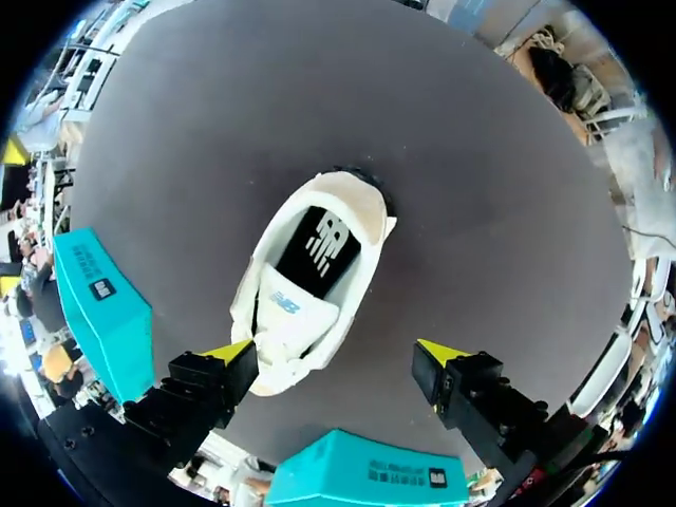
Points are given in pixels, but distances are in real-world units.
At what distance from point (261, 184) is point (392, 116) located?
0.16m

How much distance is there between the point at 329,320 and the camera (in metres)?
0.15

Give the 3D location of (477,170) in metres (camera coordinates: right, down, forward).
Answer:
(0.159, -0.099, 0.199)

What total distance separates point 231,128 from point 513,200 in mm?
357

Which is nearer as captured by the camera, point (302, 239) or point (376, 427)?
point (302, 239)

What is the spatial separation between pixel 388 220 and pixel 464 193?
95 mm

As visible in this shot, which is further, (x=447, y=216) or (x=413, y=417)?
(x=413, y=417)

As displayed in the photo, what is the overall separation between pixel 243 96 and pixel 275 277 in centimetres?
23.7

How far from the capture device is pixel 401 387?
276 millimetres

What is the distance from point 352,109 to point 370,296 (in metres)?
0.21

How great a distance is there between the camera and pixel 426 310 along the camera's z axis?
0.24 meters

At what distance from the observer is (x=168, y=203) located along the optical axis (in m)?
0.26

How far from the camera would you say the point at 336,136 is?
0.699 feet

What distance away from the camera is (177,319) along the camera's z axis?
0.31 m

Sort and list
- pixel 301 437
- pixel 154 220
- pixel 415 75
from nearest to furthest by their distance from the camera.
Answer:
pixel 415 75 → pixel 154 220 → pixel 301 437

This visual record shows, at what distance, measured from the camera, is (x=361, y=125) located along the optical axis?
20.6 centimetres

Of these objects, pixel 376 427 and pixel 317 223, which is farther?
pixel 376 427

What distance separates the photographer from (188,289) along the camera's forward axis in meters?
0.29

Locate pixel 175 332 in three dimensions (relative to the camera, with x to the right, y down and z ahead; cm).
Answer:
(-29.2, 13.4, 31.6)

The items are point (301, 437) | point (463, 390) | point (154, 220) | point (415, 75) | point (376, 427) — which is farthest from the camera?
point (301, 437)

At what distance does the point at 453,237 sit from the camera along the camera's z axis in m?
0.22

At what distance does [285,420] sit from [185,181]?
43.3 centimetres

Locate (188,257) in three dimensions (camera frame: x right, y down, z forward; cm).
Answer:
(-21.3, -0.3, 27.3)
